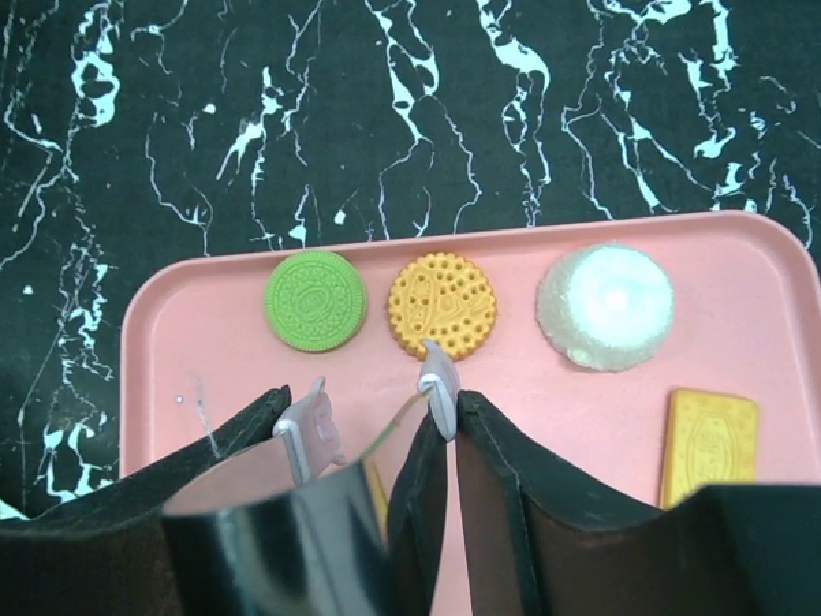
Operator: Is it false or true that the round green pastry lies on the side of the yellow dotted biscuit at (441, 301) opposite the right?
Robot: True
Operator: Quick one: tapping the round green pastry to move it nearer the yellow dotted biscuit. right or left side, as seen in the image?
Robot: Left
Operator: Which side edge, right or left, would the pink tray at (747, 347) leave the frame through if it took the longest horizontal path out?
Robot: Left
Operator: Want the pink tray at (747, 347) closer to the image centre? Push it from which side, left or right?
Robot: Right
